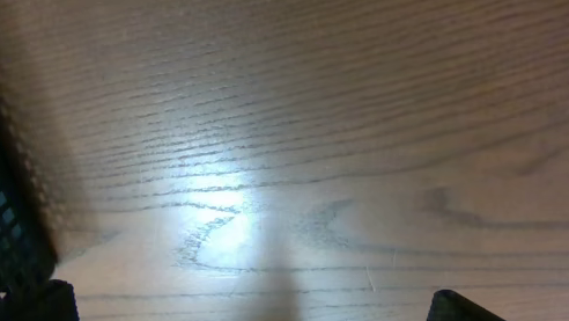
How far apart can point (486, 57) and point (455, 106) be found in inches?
1.11

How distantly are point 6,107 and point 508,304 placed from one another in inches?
14.32

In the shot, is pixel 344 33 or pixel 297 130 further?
pixel 297 130

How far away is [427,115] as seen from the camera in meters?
0.22

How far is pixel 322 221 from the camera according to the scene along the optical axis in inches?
9.88

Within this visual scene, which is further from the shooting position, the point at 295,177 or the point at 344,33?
the point at 295,177

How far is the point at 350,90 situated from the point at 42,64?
7.02 inches

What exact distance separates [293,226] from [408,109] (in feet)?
0.34

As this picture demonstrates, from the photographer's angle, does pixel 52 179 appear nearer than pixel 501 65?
No

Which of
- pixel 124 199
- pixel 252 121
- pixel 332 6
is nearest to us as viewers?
pixel 332 6

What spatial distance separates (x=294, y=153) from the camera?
0.23 meters

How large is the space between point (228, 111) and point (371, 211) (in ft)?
0.37

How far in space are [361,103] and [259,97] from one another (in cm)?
5.8

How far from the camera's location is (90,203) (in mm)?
245

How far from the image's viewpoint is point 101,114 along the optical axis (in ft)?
0.72

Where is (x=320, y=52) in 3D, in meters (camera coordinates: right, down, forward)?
(0.019, -0.058, 0.207)

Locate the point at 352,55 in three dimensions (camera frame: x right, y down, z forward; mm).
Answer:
(35, -56, 208)

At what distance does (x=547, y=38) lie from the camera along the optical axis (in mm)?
206

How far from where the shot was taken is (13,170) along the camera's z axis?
0.23m

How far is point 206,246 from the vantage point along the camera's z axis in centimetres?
25.9

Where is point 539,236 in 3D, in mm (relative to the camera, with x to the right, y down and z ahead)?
(164, 50, 255)

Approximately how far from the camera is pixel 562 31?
20.5 cm

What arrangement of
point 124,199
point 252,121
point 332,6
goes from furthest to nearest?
point 124,199 → point 252,121 → point 332,6
